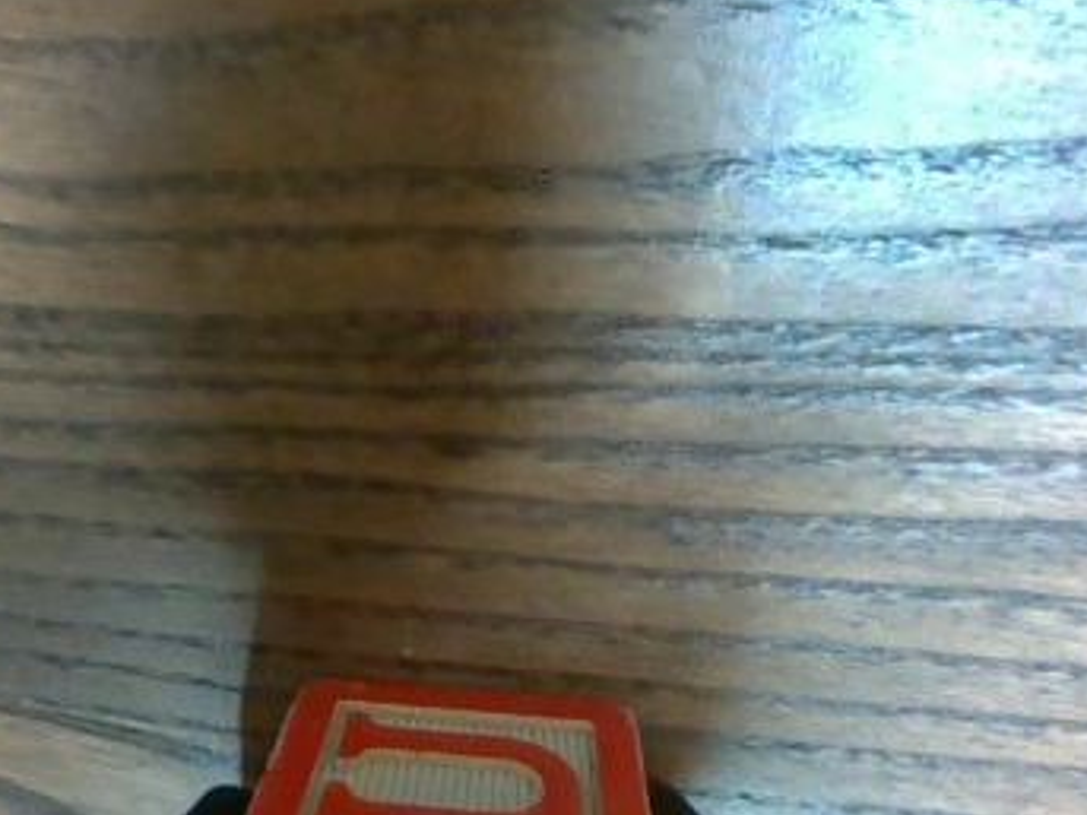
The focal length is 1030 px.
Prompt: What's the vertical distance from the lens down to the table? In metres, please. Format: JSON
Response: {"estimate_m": 0.083}

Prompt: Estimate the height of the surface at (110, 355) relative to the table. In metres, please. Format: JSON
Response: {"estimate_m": 0.000}

